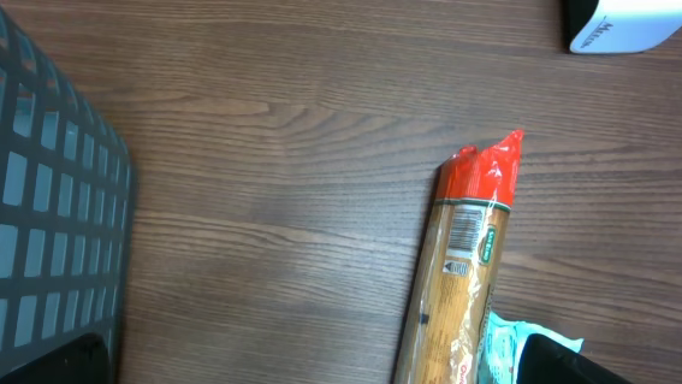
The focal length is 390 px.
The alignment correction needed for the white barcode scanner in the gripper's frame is 28.1 cm right and 7.4 cm up.
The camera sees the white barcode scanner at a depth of 35.3 cm.
